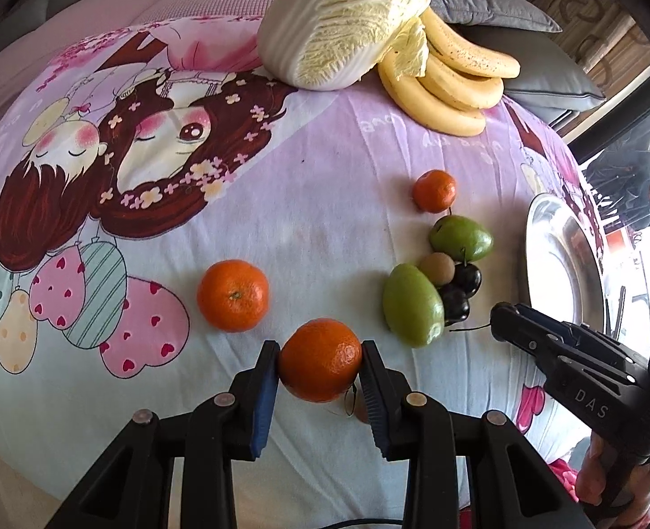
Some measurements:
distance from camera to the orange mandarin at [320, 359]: 10 centimeters
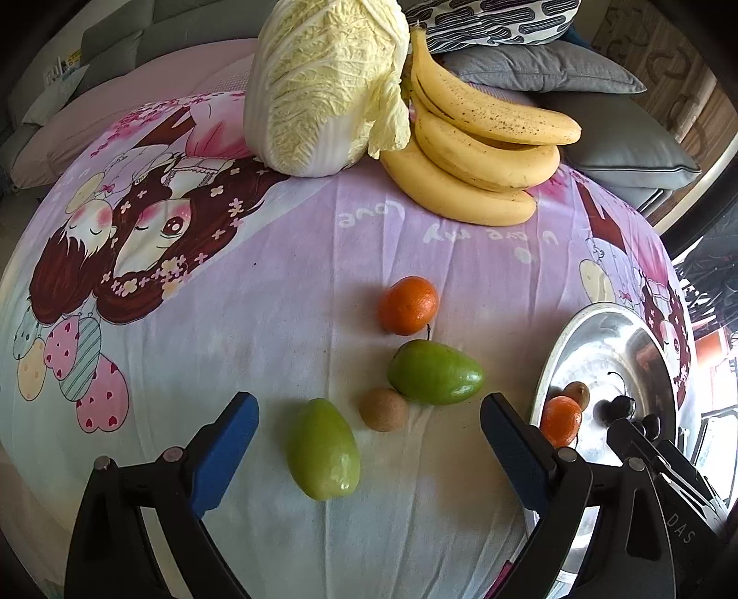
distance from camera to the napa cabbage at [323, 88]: 12 centimeters
